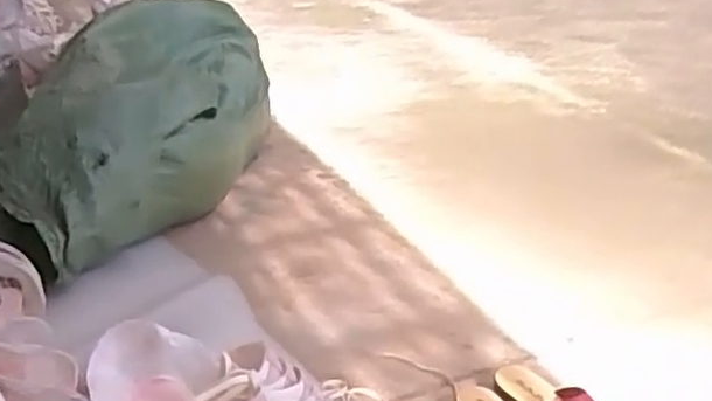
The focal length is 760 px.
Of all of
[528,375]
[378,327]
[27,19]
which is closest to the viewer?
[528,375]

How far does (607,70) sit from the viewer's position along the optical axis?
2.375 m

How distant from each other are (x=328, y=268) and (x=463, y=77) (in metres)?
1.022

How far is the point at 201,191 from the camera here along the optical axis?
1395 millimetres

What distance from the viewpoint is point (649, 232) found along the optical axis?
155.3 cm

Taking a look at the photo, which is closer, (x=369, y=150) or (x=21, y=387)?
(x=21, y=387)

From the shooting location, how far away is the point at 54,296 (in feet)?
4.009

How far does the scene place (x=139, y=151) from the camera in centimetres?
128.3

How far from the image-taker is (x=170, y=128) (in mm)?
1325

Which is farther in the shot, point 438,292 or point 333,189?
point 333,189

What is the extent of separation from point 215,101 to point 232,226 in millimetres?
247

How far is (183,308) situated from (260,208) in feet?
1.265

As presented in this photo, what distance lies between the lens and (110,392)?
2.644 feet

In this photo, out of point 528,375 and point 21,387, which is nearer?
point 21,387

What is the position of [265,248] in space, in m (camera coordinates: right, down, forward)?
(-0.177, 0.092, 1.462)

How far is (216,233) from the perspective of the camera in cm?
148.9

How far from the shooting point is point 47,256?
1209mm

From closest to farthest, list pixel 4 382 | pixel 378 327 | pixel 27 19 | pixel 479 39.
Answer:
pixel 4 382, pixel 378 327, pixel 27 19, pixel 479 39

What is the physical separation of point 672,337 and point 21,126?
1.161m

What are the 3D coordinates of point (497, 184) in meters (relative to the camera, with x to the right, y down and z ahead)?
(0.292, -0.033, 1.665)

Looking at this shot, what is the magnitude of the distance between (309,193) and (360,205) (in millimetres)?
125

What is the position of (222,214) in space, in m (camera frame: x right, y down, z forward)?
(-0.276, 0.029, 1.546)

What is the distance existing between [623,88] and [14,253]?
5.744ft
